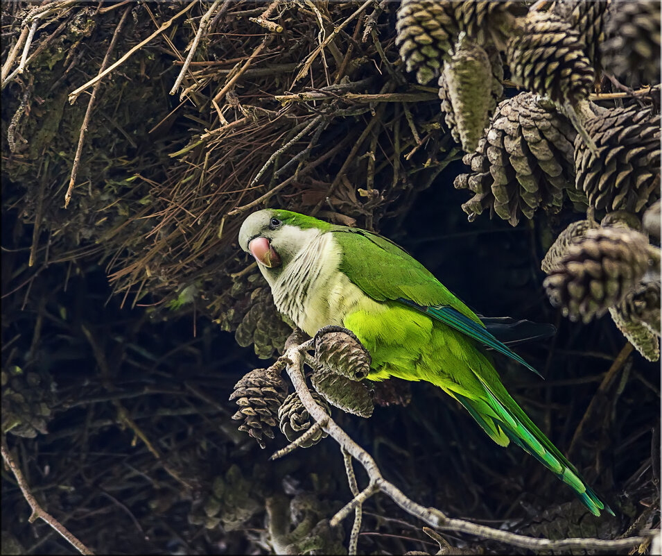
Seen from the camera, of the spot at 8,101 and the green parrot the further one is the spot at 8,101.
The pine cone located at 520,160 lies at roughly 564 millimetres from the camera.
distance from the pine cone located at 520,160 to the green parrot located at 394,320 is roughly 139 millimetres
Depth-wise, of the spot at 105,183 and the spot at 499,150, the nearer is the spot at 499,150.
